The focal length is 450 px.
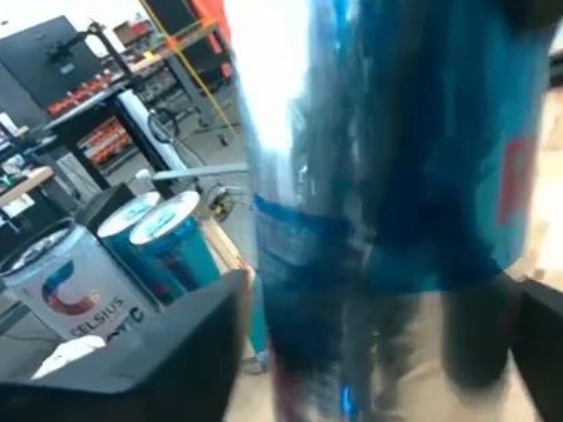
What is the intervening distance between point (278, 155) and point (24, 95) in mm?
3363

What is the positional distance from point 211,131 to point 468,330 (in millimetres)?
4749

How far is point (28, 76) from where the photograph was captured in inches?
112.01

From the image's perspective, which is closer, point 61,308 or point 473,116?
point 473,116

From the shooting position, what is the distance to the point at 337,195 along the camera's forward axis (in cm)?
6.8

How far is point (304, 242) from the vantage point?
7.4cm

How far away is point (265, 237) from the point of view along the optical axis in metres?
0.080

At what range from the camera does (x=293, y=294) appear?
0.080 meters

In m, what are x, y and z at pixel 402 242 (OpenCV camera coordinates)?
(0.019, 0.005, 0.069)

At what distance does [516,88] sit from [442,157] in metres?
0.014

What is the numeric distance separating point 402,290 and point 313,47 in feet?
0.132

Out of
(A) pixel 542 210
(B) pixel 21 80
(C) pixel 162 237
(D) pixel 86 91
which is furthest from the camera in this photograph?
(D) pixel 86 91

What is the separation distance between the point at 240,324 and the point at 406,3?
0.074 metres

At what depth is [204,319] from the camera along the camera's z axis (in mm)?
80

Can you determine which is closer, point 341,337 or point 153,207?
point 341,337

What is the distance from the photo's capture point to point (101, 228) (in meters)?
0.347

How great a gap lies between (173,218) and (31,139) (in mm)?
3132

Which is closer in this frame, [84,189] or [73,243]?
[73,243]

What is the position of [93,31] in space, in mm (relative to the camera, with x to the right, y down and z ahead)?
(-1245, -1204, 3138)

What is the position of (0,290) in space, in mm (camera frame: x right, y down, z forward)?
(-1507, 430, 2594)

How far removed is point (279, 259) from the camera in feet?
0.258

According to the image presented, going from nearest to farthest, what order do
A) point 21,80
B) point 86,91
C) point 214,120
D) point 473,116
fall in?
point 473,116 → point 21,80 → point 86,91 → point 214,120

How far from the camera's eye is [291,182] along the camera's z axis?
7.1 cm
